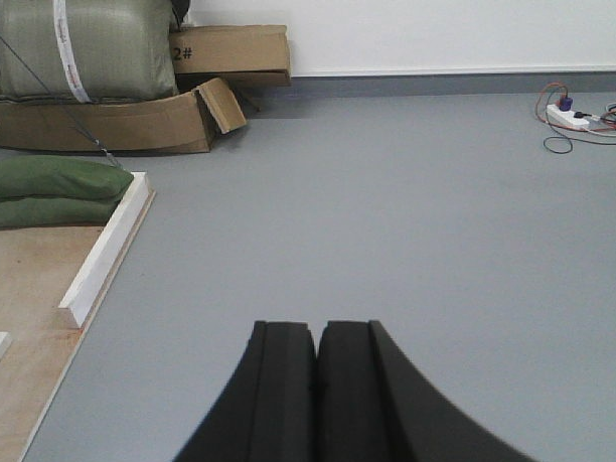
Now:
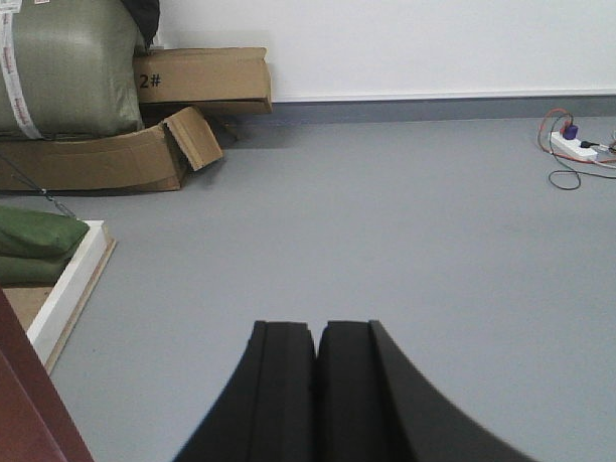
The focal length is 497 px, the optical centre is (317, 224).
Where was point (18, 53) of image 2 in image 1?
[71, 24]
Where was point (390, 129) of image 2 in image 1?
[399, 102]
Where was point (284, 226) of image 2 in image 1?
[303, 182]
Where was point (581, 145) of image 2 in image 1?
[574, 115]
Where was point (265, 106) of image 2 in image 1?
[285, 78]
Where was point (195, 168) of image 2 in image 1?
[223, 131]
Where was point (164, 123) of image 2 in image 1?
[196, 90]
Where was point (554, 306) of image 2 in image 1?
[540, 244]
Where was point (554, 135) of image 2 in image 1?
[550, 107]
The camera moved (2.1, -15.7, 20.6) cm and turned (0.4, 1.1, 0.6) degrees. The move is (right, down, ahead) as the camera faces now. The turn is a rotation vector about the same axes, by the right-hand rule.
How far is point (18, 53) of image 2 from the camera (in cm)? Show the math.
Same point in image 1: (71, 24)
Lens distortion: small
Without the rotation = (71, 24) rotated by (-0.4, -1.1, -0.6) degrees = (58, 29)
Disparity in x = 58 − 18 = 40 px
Pixels from centre = 58 − 317 = -259 px
Depth = (focal length × move right − pixels from centre × move ahead) / disparity = (497 × 2.1 − (-259) × 20.6) / 40 = (1043.7 − (-5335.4)) / 40 = 6379.1 / 40 = 159.5 cm
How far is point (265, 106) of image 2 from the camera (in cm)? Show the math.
Same point in image 1: (285, 78)
Lens distortion: small
Without the rotation = (285, 78) rotated by (-0.4, -1.1, -0.6) degrees = (274, 82)
Disparity in y = 82 − 106 = -24 px
Pixels from centre = 82 − 224 = -142 px
Depth = (focal length × move down − pixels from centre × move ahead) / disparity = (497 × (-15.7) − (-142) × 20.6) / (-24) = (-7802.9 − (-2925.2)) / (-24) = -4877.7 / (-24) = 203.2 cm
